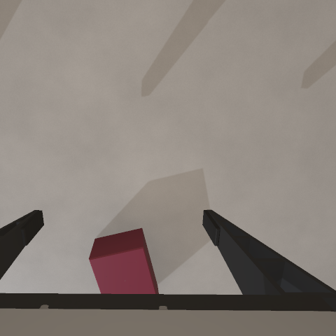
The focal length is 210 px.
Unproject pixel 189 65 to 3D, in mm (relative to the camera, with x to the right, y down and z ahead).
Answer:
(15, -75, 161)

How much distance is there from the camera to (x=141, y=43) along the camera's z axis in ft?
0.496

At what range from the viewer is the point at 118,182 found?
17.3cm

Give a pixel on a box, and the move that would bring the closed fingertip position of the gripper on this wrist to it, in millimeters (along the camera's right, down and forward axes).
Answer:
[123, 264], offset (-5, 42, 25)

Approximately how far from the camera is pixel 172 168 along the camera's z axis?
17.8 centimetres

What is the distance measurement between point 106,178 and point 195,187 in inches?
2.97

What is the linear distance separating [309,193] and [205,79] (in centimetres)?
13.2

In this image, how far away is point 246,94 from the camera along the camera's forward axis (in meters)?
0.173

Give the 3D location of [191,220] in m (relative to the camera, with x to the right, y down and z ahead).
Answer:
(0.019, 0.046, 0.192)

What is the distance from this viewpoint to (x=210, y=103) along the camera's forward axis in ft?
0.559

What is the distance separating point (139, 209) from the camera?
182mm

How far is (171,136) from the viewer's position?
171 millimetres

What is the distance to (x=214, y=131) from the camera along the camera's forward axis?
6.93 inches
